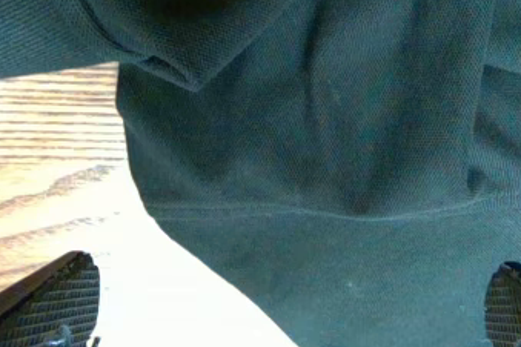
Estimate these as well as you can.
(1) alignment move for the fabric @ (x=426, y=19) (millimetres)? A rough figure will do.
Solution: 39 millimeters to the right, then 30 millimeters up
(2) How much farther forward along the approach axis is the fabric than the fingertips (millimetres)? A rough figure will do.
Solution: 73 millimeters
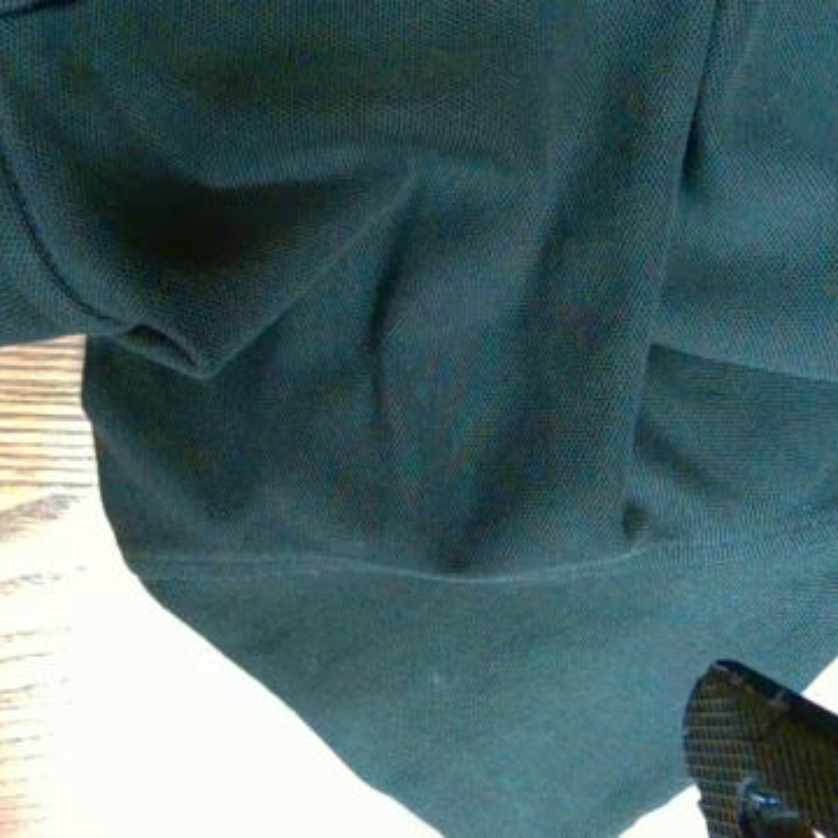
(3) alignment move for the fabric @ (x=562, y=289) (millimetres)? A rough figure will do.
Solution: 44 millimeters to the right, then 31 millimeters up
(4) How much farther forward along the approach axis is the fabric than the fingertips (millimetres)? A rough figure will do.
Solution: 70 millimeters
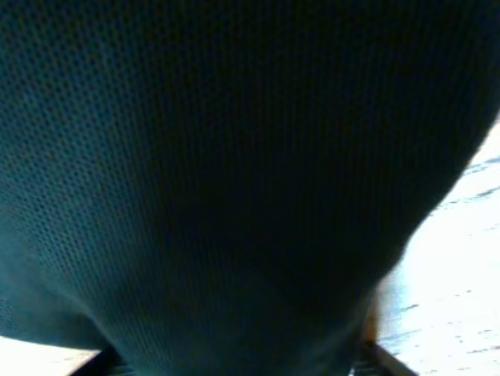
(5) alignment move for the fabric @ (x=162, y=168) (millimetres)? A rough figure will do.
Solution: 11 millimeters to the left, then 55 millimeters up
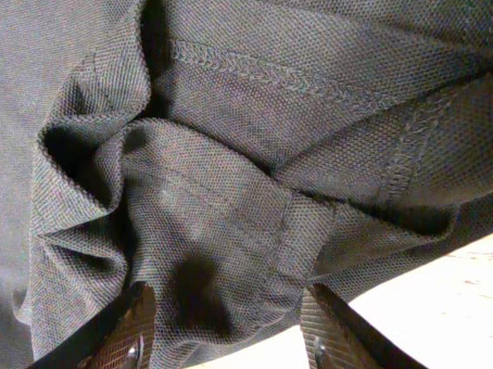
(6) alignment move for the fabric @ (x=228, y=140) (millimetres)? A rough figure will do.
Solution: 0 millimeters to the right, then 34 millimeters up
